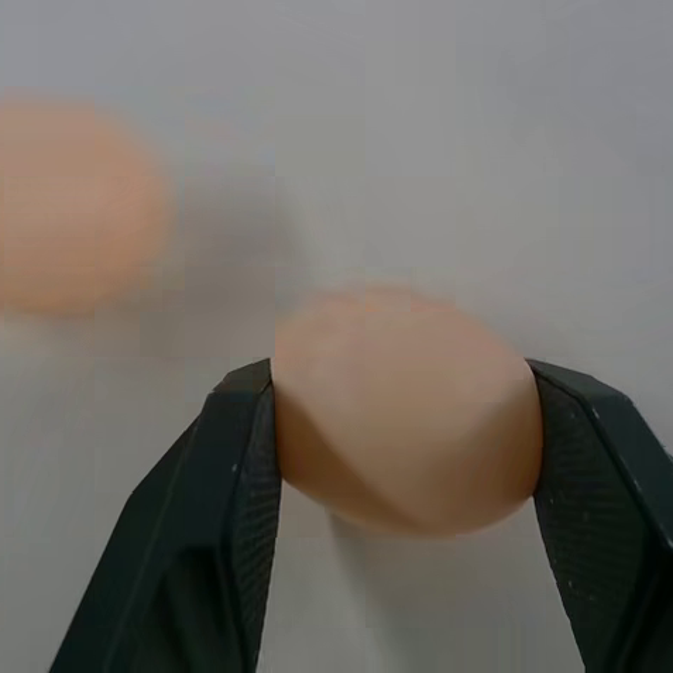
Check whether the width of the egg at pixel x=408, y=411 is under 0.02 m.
No.
